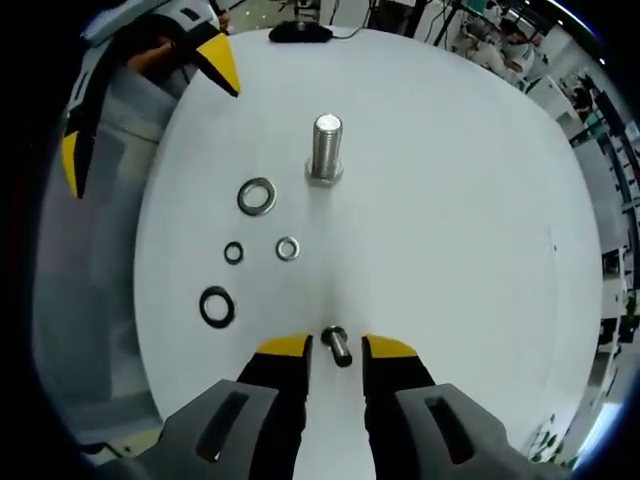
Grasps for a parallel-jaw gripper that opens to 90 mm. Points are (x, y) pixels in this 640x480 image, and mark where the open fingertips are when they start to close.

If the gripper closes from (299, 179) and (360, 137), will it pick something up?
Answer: Yes

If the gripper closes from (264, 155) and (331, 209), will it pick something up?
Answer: No

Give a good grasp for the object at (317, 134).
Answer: [[293, 146], [358, 156]]

